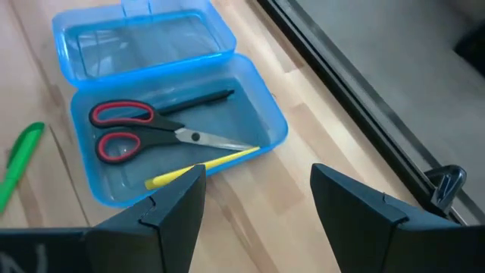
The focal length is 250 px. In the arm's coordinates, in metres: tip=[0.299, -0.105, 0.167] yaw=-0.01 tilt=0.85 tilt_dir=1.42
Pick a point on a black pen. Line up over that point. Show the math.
Black pen: pixel (196, 100)
Going straight down, the gripper lands at: (225, 228)
Offset right in the picture: about -0.043 m
Offset up in the picture: about 0.152 m
Picture right, in the arm's axes = (cos(yaw), sin(yaw)) = (cos(-0.01), sin(-0.01)) = (1.000, -0.010)
Picture up, in the arm's axes = (-sin(yaw), cos(yaw)) = (0.010, 1.000)
Move = offset right * picture right + offset up * picture up = -0.043 * (1.000, -0.010) + 0.152 * (0.010, 1.000) = (-0.041, 0.152) m
Goal = tip + move = (0.299, -0.105) + (-0.041, 0.152) = (0.258, 0.047) m
Distance to move = sqrt((-0.041)^2 + 0.152^2) = 0.157 m
Lined up before moving (within 0.02 m)? 0.157 >= 0.02, so no
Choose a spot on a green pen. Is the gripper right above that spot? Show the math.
Green pen: pixel (18, 164)
Going straight down, the gripper lands at: (225, 228)
Offset right in the picture: about -0.211 m
Offset up in the picture: about 0.052 m
Picture right, in the arm's axes = (cos(yaw), sin(yaw)) = (cos(-0.01), sin(-0.01)) = (1.000, -0.010)
Picture up, in the arm's axes = (-sin(yaw), cos(yaw)) = (0.010, 1.000)
Move = offset right * picture right + offset up * picture up = -0.211 * (1.000, -0.010) + 0.052 * (0.010, 1.000) = (-0.210, 0.054) m
Goal = tip + move = (0.299, -0.105) + (-0.210, 0.054) = (0.089, -0.051) m
Distance to move = sqrt((-0.210)^2 + 0.054^2) = 0.217 m
Lined up (within 0.02 m)? 0.217 >= 0.02, so no
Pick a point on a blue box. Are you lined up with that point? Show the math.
Blue box: pixel (261, 102)
Going straight down, the gripper lands at: (225, 228)
Offset right in the picture: about 0.041 m
Offset up in the picture: about 0.156 m
Picture right, in the arm's axes = (cos(yaw), sin(yaw)) = (cos(-0.01), sin(-0.01)) = (1.000, -0.010)
Picture up, in the arm's axes = (-sin(yaw), cos(yaw)) = (0.010, 1.000)
Move = offset right * picture right + offset up * picture up = 0.041 * (1.000, -0.010) + 0.156 * (0.010, 1.000) = (0.043, 0.156) m
Goal = tip + move = (0.299, -0.105) + (0.043, 0.156) = (0.342, 0.051) m
Distance to move = sqrt(0.043^2 + 0.156^2) = 0.162 m
Lined up (within 0.02 m)? 0.162 >= 0.02, so no
